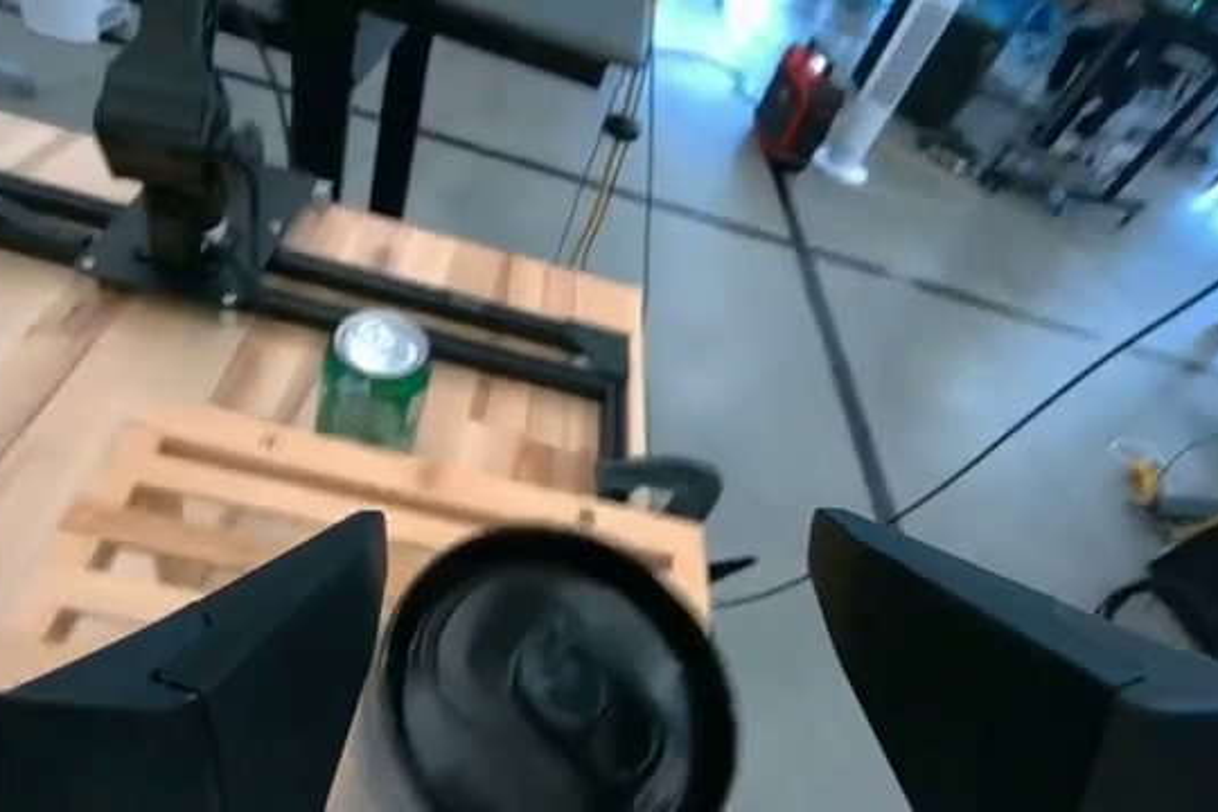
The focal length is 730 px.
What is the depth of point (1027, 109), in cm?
433.6
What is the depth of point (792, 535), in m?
1.775
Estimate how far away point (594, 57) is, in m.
0.848
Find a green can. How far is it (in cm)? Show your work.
Location: (375, 362)
Opposite edges: (323, 364), (426, 387)
Size in pixels = sqrt((426 - 323)^2 + (387 - 364)^2) = 106 px
Physical size: about 6.2 cm
Depth = focal length * physical size / size in pixels = 730 * 6.2 / 106 = 42.7 cm
